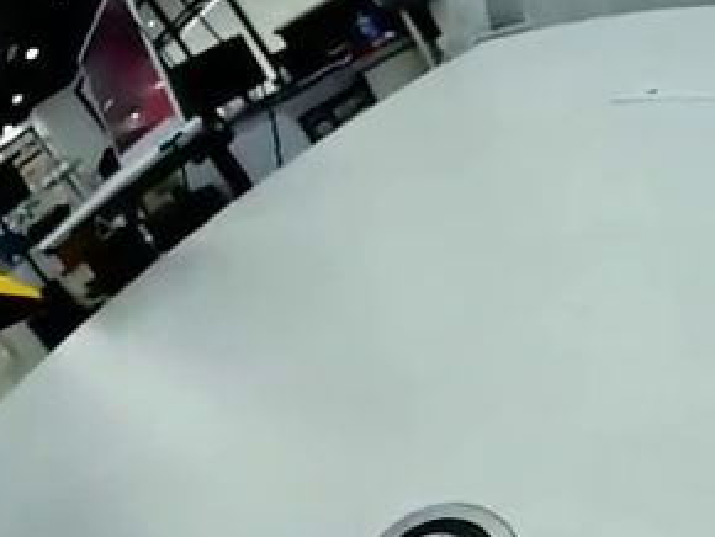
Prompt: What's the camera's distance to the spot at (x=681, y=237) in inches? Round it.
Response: 8 inches.

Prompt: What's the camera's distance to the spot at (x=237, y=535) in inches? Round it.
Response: 6 inches.

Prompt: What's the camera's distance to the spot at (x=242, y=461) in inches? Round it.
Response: 8 inches.

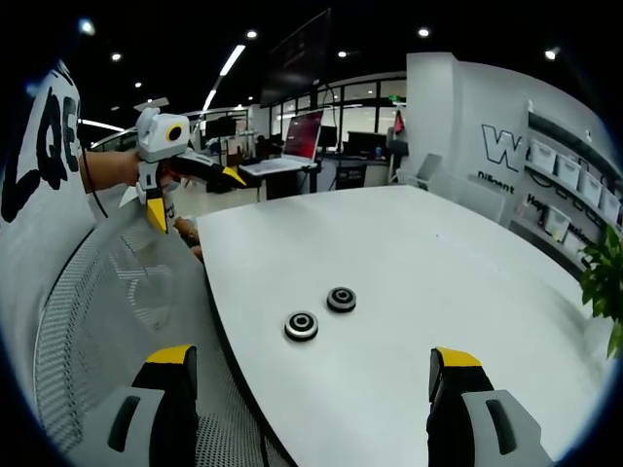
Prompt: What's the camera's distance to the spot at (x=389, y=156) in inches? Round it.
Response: 93 inches.

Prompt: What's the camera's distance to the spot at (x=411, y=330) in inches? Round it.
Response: 10 inches.

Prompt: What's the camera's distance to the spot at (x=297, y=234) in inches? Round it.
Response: 20 inches.

